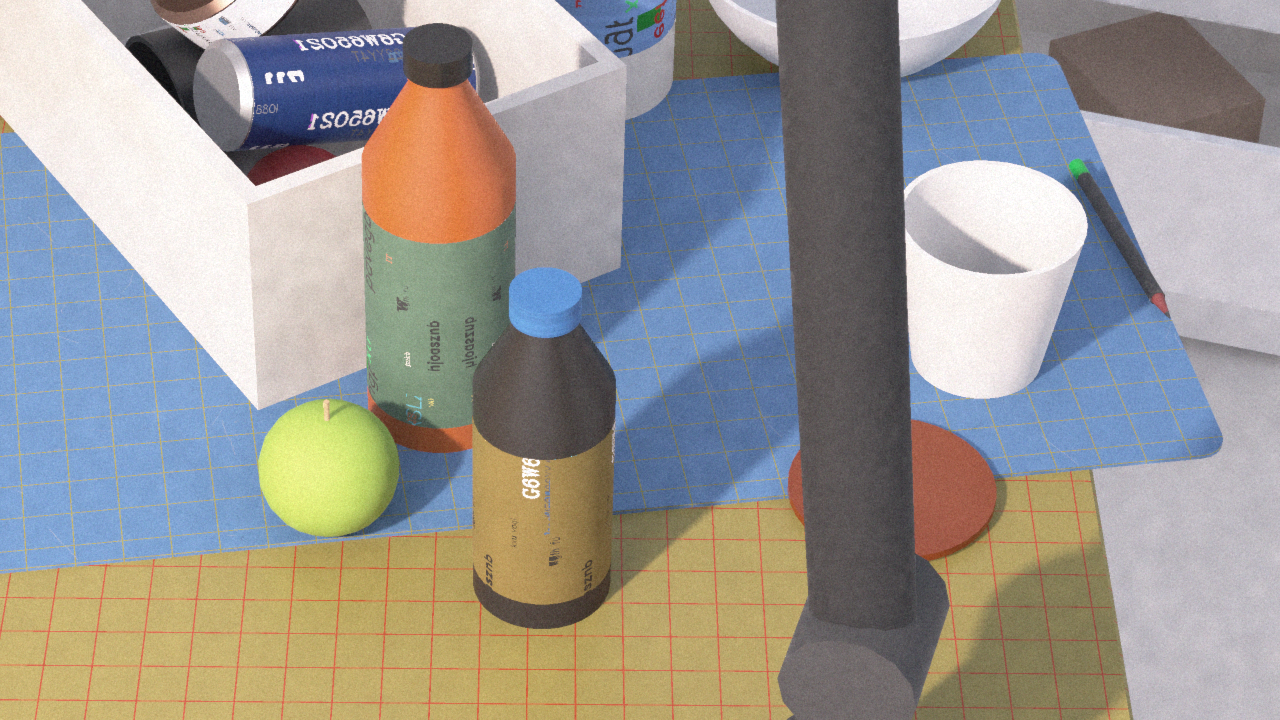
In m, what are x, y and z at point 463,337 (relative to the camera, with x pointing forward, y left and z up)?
(1.616, 0.078, 0.010)

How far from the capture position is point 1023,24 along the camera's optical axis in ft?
10.357

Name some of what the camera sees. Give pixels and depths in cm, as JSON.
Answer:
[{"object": "bottle", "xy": [435, 244], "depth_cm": 158.0}, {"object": "pen", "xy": [1119, 235], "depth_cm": 178.3}]

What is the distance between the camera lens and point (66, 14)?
1.711m

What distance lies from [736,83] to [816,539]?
1.787 ft

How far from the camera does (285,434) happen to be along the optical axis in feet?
5.203

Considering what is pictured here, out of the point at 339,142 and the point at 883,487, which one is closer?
the point at 883,487

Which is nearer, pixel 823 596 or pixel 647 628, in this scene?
pixel 823 596

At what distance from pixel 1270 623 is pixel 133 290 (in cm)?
135.3

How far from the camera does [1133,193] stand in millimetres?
2840

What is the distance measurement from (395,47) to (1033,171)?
12.26 inches

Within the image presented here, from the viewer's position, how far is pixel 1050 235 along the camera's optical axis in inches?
66.88

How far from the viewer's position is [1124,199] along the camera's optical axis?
284.6 centimetres

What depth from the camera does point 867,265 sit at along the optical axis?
1.291 m

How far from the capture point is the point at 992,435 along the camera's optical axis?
5.505 ft

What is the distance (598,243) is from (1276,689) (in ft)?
3.960

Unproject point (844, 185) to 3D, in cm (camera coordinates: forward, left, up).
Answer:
(126.8, -7.1, 6.1)
